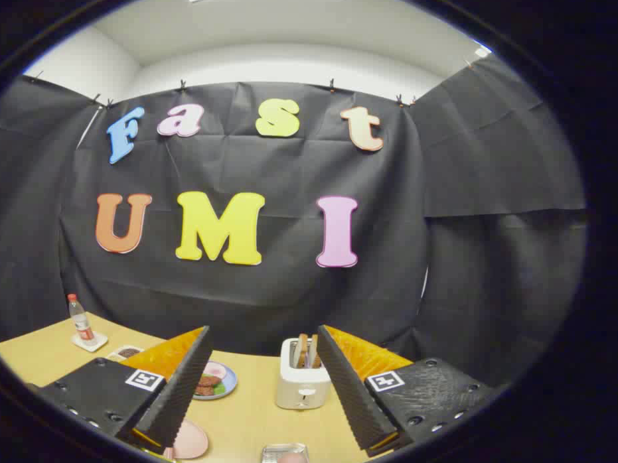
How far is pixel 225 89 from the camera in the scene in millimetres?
708

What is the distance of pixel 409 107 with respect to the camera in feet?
2.77

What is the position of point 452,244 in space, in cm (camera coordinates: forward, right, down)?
(67.3, 55.2, 5.1)

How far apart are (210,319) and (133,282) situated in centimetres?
37.2

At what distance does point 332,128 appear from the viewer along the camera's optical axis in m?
0.80

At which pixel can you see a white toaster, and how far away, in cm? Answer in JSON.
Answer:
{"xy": [300, 383], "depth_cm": 32.1}

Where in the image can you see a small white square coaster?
[89,341]

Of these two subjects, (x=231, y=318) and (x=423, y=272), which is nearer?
(x=231, y=318)

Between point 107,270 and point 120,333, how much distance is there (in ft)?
1.08

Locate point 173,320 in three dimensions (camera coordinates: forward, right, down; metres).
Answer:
(0.648, -0.519, 0.411)

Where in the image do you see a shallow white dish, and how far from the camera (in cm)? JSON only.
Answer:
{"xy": [126, 352], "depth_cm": 36.5}

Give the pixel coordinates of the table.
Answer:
(54, 359)

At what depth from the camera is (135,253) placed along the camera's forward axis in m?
0.63

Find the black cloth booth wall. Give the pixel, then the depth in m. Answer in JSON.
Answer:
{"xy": [253, 296], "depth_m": 0.719}

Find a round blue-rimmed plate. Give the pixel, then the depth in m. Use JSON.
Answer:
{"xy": [224, 381], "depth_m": 0.414}

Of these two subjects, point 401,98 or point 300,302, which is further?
point 401,98

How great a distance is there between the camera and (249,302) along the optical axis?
0.71 m

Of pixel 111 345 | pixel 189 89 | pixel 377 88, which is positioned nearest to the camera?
pixel 111 345

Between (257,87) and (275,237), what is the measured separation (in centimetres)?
78.5

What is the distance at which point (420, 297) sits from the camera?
2.510 ft

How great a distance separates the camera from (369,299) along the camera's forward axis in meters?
0.78

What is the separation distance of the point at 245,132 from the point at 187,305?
806mm

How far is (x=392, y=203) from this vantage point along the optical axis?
2.660 feet
